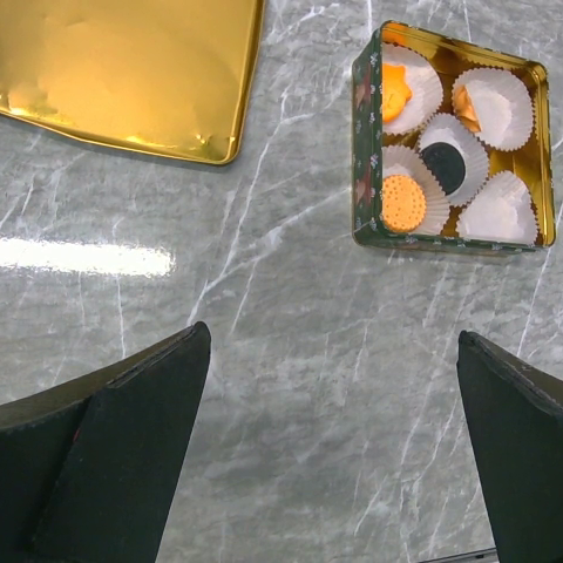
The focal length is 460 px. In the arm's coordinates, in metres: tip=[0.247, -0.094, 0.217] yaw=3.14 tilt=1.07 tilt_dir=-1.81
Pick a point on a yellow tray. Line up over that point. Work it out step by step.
Yellow tray: pixel (149, 76)
Going straight down, the gripper lands at: (231, 344)
Offset right in the image ≈ -0.069 m
Offset up in the image ≈ 0.191 m
Image right, in the arm's axes = (cos(yaw), sin(yaw)) = (cos(3.14), sin(3.14)) = (-1.000, 0.002)
Image up, in the arm's axes = (-sin(yaw), cos(yaw)) = (-0.002, -1.000)
Move = offset right × image right + offset up × image up = -0.069 × (-1.000, 0.002) + 0.191 × (-0.002, -1.000) = (0.069, -0.191) m
New position = tip + move = (0.247, -0.094) + (0.069, -0.191) = (0.316, -0.285) m
Distance to move = √(0.069² + (-0.191)²) = 0.203 m
Lined up already (within 0.02 m)? 0.203 ≥ 0.02, so no
